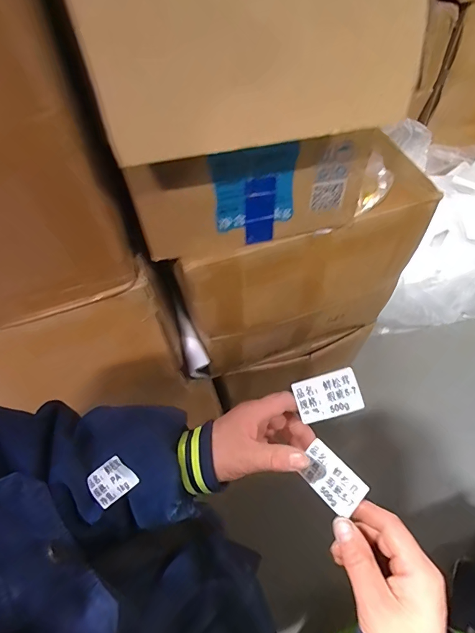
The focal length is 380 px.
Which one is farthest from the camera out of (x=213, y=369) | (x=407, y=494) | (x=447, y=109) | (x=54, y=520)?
(x=447, y=109)

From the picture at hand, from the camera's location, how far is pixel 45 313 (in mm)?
559

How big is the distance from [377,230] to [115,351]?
52.0 centimetres

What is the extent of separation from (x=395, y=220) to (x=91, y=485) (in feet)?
2.076

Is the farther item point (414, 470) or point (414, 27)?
point (414, 470)

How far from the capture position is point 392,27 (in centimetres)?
37.4

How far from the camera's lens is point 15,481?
243 mm

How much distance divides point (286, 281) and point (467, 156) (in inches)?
50.71

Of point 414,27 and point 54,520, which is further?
point 414,27

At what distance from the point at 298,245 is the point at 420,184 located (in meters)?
0.257

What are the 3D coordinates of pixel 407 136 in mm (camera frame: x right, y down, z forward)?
(567, -599, 1235)

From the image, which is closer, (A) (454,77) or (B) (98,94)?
(B) (98,94)

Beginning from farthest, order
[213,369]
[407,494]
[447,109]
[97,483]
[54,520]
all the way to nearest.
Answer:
[447,109] > [407,494] > [213,369] > [97,483] > [54,520]

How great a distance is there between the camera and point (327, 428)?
123.8 cm

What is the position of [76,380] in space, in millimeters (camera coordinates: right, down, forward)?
(-289, 115, 689)

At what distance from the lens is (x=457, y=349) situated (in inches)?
68.49

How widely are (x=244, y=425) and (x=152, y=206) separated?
355mm

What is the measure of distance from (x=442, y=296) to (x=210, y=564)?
1282mm

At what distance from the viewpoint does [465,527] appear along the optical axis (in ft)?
3.854

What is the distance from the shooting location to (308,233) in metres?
0.648

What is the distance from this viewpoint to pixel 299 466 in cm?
32.4

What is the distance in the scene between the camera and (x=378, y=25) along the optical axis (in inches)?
14.78

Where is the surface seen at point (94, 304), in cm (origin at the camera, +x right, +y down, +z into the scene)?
(-21.7, -1.9, 58.1)
